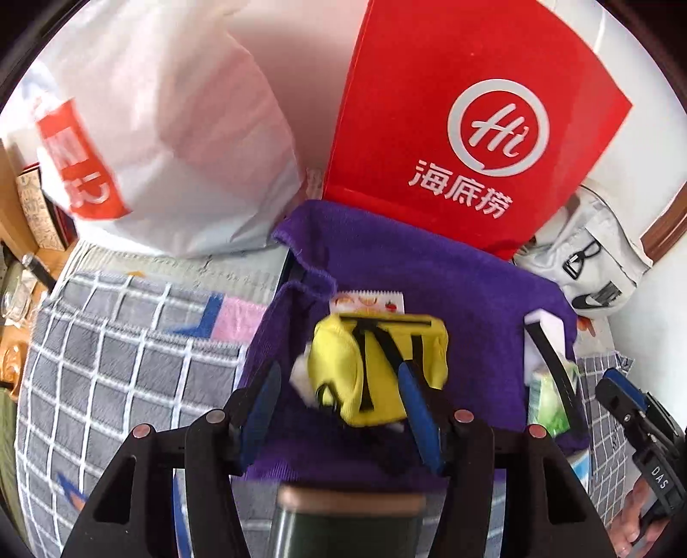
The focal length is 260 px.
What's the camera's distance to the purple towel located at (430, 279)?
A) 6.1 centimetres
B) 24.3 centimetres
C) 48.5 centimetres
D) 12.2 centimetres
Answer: B) 24.3 centimetres
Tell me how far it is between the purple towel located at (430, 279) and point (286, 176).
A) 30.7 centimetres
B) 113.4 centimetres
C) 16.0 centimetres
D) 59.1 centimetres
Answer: C) 16.0 centimetres
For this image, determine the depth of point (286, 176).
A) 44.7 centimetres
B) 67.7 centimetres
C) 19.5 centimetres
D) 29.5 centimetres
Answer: C) 19.5 centimetres
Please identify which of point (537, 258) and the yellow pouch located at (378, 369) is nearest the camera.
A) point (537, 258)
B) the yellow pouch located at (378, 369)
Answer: B) the yellow pouch located at (378, 369)
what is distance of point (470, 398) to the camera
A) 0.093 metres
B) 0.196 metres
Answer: B) 0.196 metres
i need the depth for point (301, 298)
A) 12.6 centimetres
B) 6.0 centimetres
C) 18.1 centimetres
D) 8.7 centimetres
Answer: C) 18.1 centimetres
